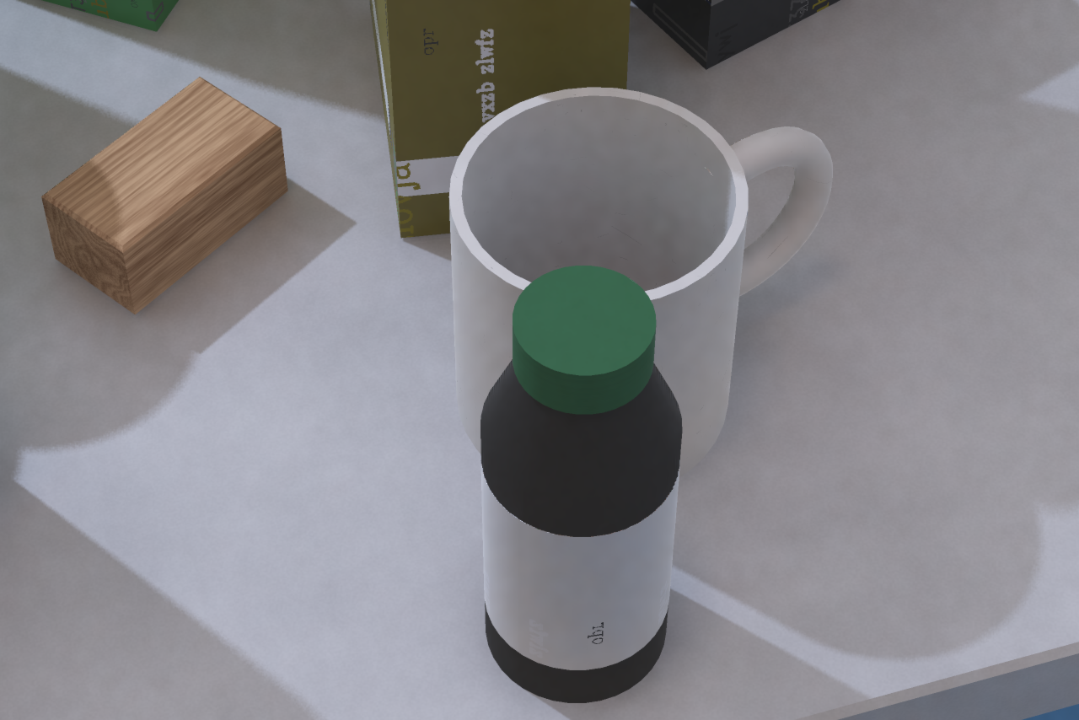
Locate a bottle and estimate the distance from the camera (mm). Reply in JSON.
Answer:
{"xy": [579, 490], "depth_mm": 520}

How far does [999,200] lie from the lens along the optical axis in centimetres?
68.8

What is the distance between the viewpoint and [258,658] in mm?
592

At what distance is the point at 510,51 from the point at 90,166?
0.395ft

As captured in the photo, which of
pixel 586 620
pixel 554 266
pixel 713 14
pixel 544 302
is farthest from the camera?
pixel 713 14

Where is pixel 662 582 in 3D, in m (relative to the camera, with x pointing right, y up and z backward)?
(0.028, -0.051, -0.564)

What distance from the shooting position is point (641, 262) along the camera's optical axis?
0.650 m

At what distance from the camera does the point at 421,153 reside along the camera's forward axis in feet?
2.140

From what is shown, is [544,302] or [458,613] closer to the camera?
[544,302]

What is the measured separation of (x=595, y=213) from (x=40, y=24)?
19.9 cm

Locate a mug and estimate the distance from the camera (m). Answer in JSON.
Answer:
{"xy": [626, 218], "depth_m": 0.639}

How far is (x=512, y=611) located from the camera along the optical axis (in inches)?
22.21

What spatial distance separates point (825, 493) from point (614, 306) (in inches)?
5.31

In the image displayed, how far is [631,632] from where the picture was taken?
567 millimetres

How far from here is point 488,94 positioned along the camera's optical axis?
25.15 inches

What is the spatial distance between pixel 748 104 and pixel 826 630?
0.596ft

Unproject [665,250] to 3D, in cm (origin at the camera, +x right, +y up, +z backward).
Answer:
(3.3, 2.9, -64.1)

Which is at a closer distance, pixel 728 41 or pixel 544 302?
pixel 544 302

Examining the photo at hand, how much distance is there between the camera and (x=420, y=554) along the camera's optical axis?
2.005 ft
